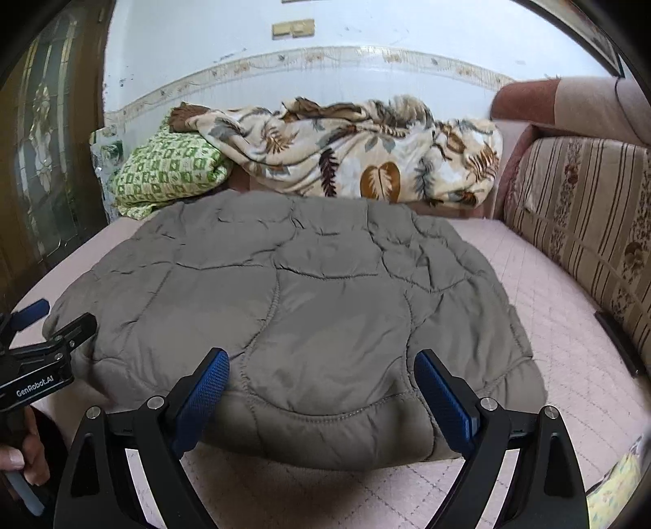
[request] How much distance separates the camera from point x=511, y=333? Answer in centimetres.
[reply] 14.5 centimetres
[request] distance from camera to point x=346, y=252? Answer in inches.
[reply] 8.3 inches
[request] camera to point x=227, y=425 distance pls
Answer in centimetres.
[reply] 12.0 centimetres
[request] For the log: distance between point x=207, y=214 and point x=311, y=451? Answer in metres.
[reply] 0.286 metres
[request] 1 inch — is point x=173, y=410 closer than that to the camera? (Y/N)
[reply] N
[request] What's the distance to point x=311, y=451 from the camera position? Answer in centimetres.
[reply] 11.6 centimetres
